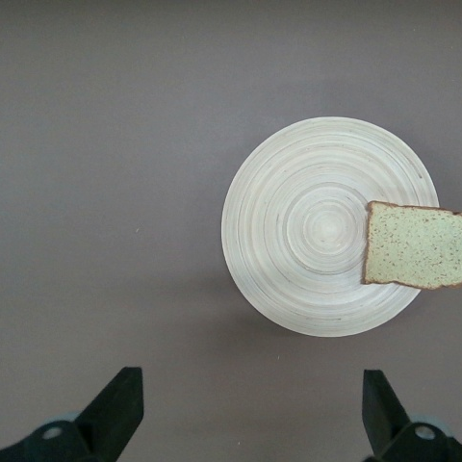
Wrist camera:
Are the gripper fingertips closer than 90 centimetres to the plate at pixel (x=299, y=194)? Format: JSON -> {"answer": true}
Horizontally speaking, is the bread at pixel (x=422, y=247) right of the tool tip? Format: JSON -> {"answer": true}
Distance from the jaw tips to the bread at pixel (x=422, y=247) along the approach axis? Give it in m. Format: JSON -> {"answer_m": 0.33}
